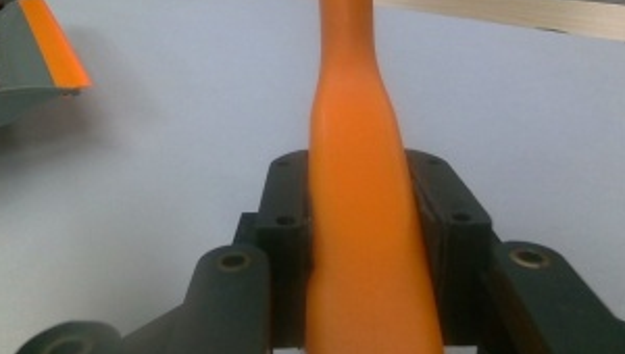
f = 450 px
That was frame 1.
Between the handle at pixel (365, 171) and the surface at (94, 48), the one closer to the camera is the handle at pixel (365, 171).
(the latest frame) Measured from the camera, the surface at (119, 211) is 23 cm away.
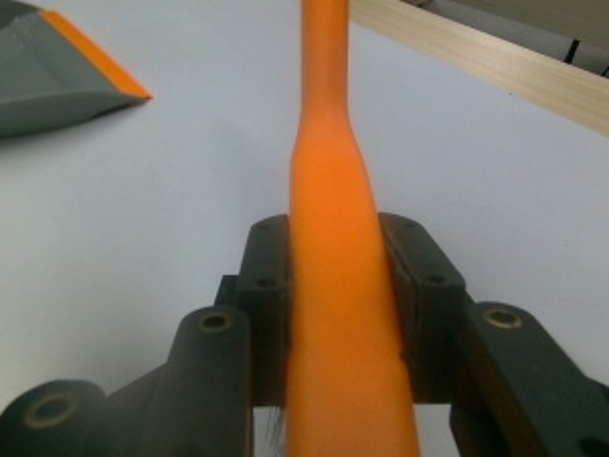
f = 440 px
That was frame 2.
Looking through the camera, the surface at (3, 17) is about 33 cm away.
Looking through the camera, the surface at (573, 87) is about 31 cm away.
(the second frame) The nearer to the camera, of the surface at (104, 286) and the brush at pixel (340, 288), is the brush at pixel (340, 288).
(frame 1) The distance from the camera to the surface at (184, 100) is 30 cm.
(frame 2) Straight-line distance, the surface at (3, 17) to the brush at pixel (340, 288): 39 cm.
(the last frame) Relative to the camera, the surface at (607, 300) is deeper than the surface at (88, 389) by 11 cm.
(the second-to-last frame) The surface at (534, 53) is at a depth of 29 cm.
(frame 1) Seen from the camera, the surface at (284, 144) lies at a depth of 25 cm.
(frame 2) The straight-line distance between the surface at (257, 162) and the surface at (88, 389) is 18 cm.
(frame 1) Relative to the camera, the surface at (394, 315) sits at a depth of 7 cm.
